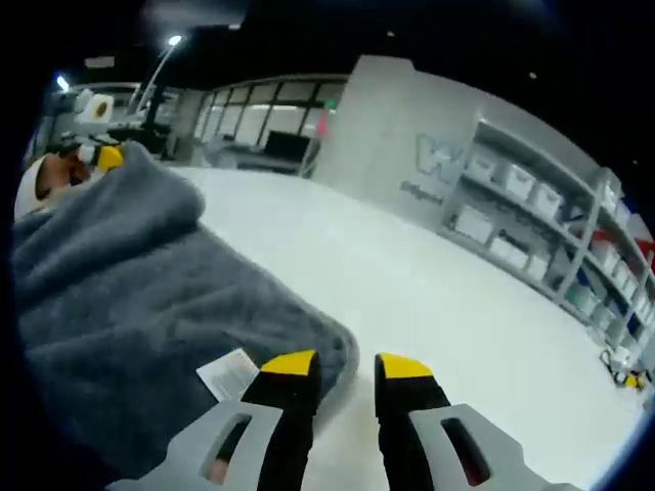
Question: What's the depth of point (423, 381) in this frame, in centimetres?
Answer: about 7.3 cm

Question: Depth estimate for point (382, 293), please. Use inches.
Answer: about 8.9 in

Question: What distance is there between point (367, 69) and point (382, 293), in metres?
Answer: about 3.098 m

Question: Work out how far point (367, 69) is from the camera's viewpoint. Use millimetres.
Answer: about 2062 mm

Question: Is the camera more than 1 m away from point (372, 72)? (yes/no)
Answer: yes

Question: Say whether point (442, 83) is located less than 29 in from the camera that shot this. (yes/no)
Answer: no

